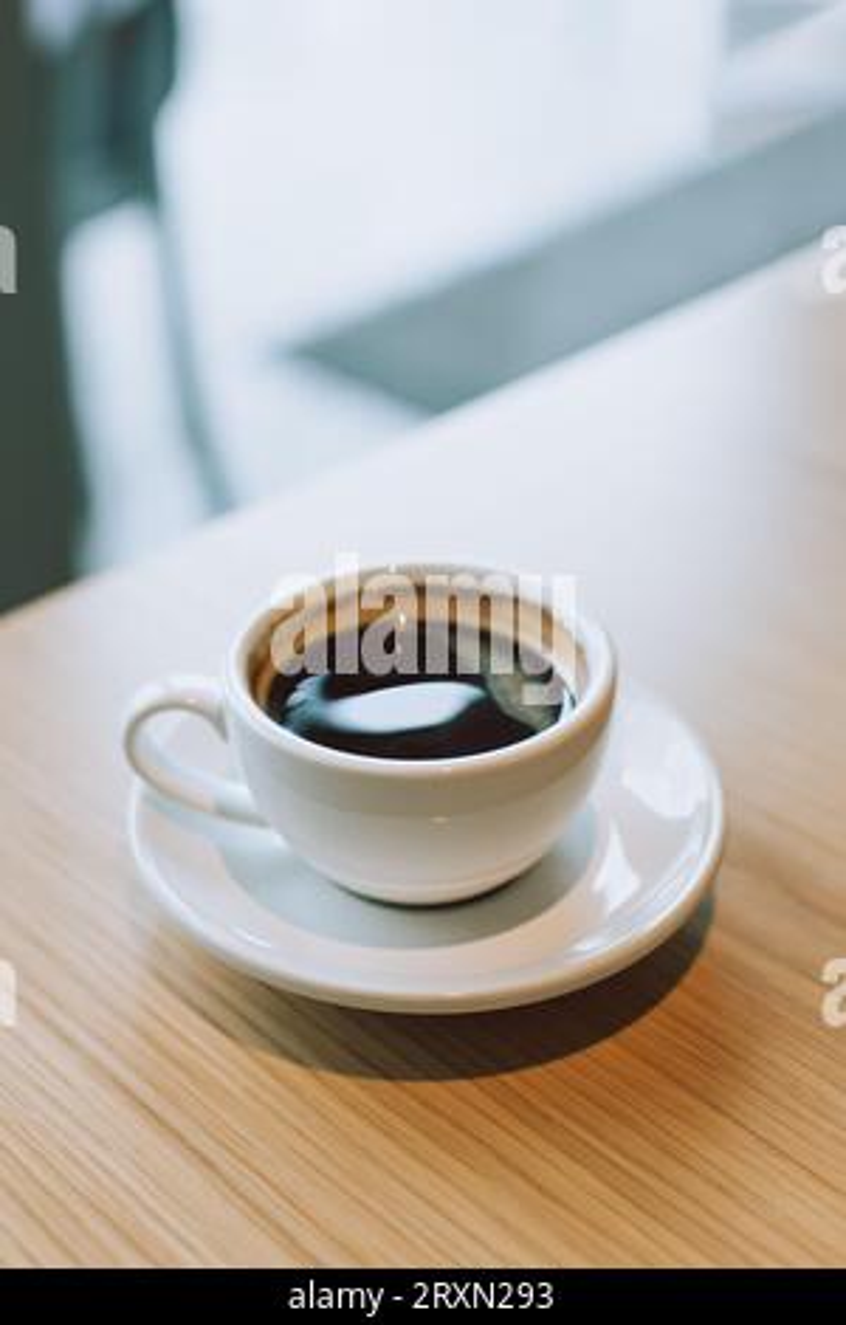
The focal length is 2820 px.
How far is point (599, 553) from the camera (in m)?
0.88
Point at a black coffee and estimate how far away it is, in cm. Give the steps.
Location: (418, 694)
Opposite edges: (260, 700), (571, 692)
Apparent size = √((571 - 260)² + (700 - 692)²) = 311 px
True size ≈ 7.7 cm
Distance = focal length · true size / apparent size = 2820 · 7.7 / 311 = 69.8 cm
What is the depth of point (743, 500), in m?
0.92
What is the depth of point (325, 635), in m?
0.72
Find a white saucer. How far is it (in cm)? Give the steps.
Location: (463, 940)
Opposite edges: (170, 917), (717, 861)
Apparent size = √((717 - 170)² + (917 - 861)²) = 550 px
True size ≈ 13.7 cm
Distance = focal length · true size / apparent size = 2820 · 13.7 / 550 = 70.2 cm
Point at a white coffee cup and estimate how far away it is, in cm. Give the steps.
Location: (390, 796)
Opposite edges: (131, 762), (587, 779)
Apparent size = √((587 - 131)² + (779 - 762)²) = 456 px
True size ≈ 11.0 cm
Distance = focal length · true size / apparent size = 2820 · 11.0 / 456 = 68.0 cm
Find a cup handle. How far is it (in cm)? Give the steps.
Location: (176, 768)
Opposite edges: (148, 686), (235, 821)
Apparent size = √((235 - 148)² + (821 - 686)²) = 161 px
True size ≈ 4.1 cm
Distance = focal length · true size / apparent size = 2820 · 4.1 / 161 = 71.8 cm
